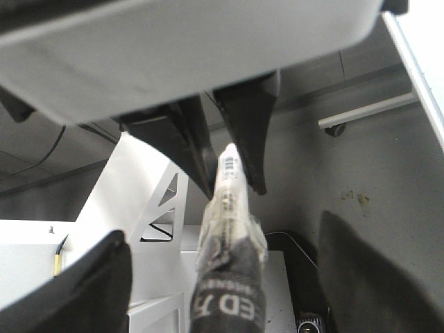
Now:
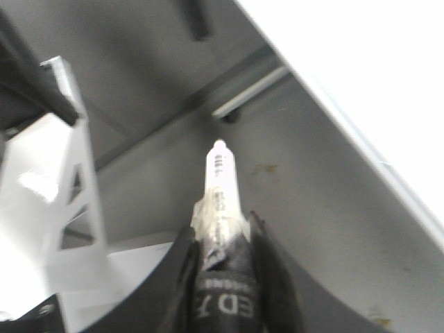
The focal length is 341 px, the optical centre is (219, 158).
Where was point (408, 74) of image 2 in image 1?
out of view
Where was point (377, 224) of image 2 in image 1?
out of view
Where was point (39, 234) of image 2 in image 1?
[126, 225]
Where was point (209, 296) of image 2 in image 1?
on the gripper
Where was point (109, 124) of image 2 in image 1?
[211, 103]
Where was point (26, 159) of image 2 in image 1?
[134, 155]
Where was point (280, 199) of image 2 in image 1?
[362, 235]
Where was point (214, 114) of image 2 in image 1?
[319, 123]
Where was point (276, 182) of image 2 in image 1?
[363, 216]
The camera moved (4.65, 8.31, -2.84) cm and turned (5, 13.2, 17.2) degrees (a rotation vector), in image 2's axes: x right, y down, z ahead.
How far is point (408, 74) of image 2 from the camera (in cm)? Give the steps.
Match in image 1: out of view, so can't triangulate
Depth by eye ≈ 31.3 cm
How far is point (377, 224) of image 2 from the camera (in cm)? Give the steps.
Match in image 1: out of view, so can't triangulate
Depth by eye ≈ 93.5 cm
